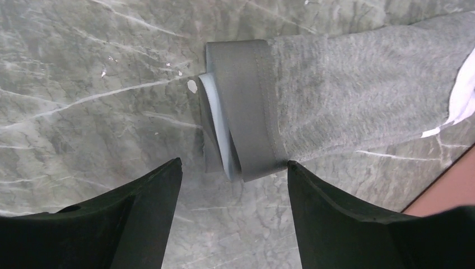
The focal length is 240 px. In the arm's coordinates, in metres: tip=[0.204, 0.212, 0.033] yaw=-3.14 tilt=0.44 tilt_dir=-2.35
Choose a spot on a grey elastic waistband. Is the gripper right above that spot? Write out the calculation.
Grey elastic waistband: pixel (247, 106)
Spot straight below the gripper: (232, 163)
Error right in the image ~ 0.009 m
Error up in the image ~ 0.037 m
Image right, in the arm's axes = (cos(yaw), sin(yaw)) = (cos(-3.14), sin(-3.14)) = (-1.000, -0.002)
Image up, in the arm's axes = (-sin(yaw), cos(yaw)) = (0.002, -1.000)
Move = error right * image right + error up * image up = 0.009 * (-1.000, -0.002) + 0.037 * (0.002, -1.000) = (-0.009, -0.037) m
New position = tip + move = (0.204, 0.212) + (-0.009, -0.037) = (0.195, 0.175) m
Length of the move = sqrt((-0.009)**2 + (-0.037)**2) = 0.038 m
Lined up (within 0.02 m)? 0.038 >= 0.02, so no
